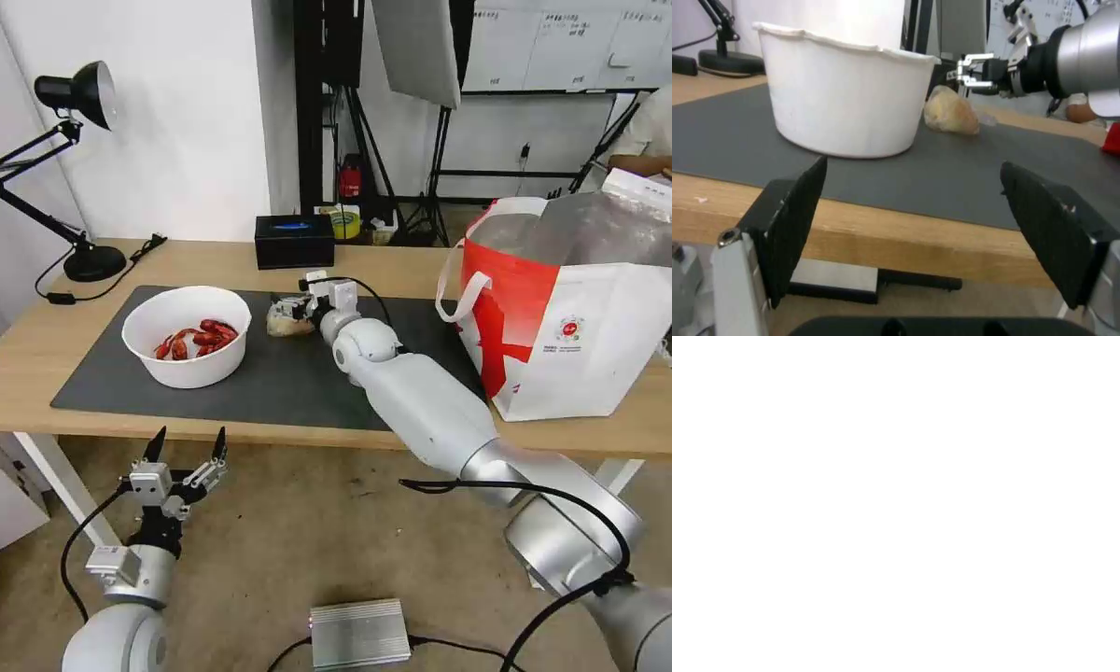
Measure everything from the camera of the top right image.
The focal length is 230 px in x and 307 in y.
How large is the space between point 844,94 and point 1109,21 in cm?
30.7

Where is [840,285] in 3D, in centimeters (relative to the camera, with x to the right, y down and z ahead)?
(-28.8, 45.5, 116.4)

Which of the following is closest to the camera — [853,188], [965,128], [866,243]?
[866,243]

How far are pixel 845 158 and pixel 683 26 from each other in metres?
0.79

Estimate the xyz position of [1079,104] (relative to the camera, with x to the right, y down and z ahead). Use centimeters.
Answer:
(142.6, -36.6, 174.3)

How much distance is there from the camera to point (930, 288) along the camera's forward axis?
133.5 centimetres

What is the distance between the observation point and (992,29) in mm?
2700

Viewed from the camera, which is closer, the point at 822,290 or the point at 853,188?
the point at 853,188

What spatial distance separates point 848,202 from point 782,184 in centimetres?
11.5

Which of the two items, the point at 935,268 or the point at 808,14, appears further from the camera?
the point at 808,14

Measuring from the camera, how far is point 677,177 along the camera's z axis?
0.645 feet

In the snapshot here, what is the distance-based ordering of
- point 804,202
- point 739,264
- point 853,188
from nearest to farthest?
point 739,264 → point 804,202 → point 853,188

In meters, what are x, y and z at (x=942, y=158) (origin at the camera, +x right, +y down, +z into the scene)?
(0.066, -0.010, 0.323)

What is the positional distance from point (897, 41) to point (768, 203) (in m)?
0.74

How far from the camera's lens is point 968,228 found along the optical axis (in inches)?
8.13

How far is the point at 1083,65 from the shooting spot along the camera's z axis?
0.922 feet

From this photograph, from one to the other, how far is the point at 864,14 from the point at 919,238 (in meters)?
0.69

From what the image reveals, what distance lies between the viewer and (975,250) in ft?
0.62

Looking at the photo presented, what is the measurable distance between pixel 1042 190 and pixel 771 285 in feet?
0.37

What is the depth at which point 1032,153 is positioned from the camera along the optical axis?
0.41 meters

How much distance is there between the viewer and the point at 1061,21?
262.7 cm

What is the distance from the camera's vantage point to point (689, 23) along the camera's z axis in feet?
2.24

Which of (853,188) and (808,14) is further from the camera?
(808,14)
